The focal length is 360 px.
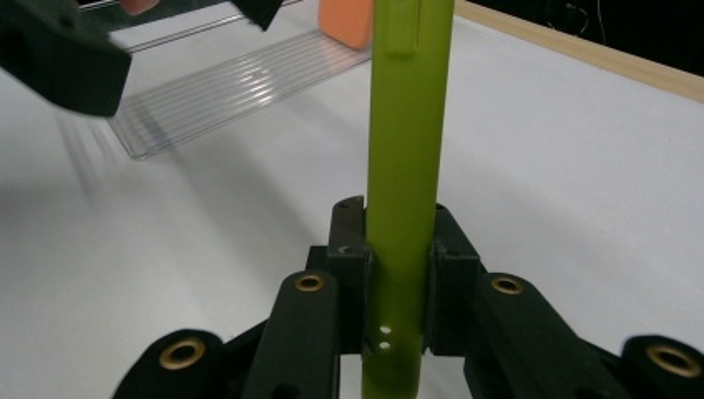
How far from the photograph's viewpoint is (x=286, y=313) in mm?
62

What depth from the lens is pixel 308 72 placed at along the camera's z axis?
33.3cm

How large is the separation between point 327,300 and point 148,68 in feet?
1.23

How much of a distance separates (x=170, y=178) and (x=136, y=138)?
0.06m

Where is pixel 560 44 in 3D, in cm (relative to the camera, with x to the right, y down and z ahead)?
(23.5, -17.5, 40.5)

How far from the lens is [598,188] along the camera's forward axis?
22.3 centimetres

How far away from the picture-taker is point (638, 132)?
0.848 ft

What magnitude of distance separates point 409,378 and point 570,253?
0.15 meters

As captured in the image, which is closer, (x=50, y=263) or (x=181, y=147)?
(x=50, y=263)

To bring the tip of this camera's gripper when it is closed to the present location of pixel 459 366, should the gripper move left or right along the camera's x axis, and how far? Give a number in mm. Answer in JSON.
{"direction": "right", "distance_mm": 37}

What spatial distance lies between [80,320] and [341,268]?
173mm

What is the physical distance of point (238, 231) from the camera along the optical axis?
8.29 inches

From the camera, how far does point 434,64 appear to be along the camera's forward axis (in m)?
0.07

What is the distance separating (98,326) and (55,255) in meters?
0.06

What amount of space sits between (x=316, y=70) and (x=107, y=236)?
219 millimetres

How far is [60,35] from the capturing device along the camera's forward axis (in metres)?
0.07

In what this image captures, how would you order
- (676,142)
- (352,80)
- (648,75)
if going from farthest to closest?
(648,75) > (352,80) > (676,142)

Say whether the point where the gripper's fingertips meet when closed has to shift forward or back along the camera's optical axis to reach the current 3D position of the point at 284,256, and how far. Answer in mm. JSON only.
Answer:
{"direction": "forward", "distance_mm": 85}

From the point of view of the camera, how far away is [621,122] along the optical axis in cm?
26.7

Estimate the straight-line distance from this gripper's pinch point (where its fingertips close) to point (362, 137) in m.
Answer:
0.16

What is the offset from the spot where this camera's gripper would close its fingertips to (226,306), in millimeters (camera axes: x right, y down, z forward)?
(-71, 47, 66)

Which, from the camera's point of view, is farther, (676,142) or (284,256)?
(676,142)

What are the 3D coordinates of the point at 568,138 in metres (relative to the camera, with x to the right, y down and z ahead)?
(0.155, -0.043, 0.257)

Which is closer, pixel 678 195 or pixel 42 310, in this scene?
pixel 42 310

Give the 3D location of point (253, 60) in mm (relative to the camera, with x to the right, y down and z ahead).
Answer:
(-97, -136, 354)

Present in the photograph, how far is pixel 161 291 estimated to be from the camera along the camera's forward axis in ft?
0.61

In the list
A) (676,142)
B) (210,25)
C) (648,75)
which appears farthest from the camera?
(210,25)
